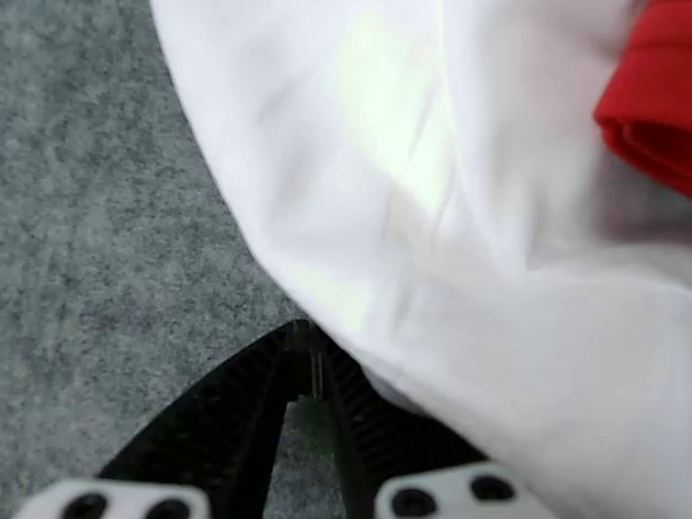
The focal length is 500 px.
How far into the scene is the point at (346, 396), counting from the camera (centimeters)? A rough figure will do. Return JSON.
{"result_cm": 10}
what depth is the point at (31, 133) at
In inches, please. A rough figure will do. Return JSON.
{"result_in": 5}
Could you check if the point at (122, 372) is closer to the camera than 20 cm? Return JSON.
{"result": true}
